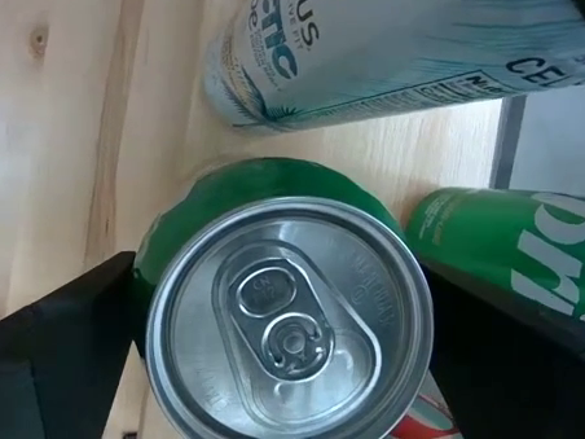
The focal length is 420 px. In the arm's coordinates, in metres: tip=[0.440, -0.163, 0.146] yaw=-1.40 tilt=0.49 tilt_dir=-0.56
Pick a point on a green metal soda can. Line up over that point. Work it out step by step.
Green metal soda can: pixel (289, 316)
Spot straight below the gripper: (282, 274)
Offset right in the image ≈ -0.011 m
Offset up in the image ≈ -0.003 m
Image right, in the arm's axes = (cos(yaw), sin(yaw)) = (cos(-1.40), sin(-1.40)) = (0.170, -0.985)
Image up, in the arm's axes = (-sin(yaw), cos(yaw)) = (0.985, 0.170)
Move = offset right * image right + offset up * image up = -0.011 * (0.170, -0.985) + (-0.003) * (0.985, 0.170) = (-0.005, 0.010) m
Goal = tip + move = (0.440, -0.163) + (-0.005, 0.010) = (0.435, -0.153) m
Length of the move = sqrt((-0.005)^2 + 0.010^2) = 0.011 m
Lined up to begin with (within 0.02 m)? 0.011 < 0.02, so yes
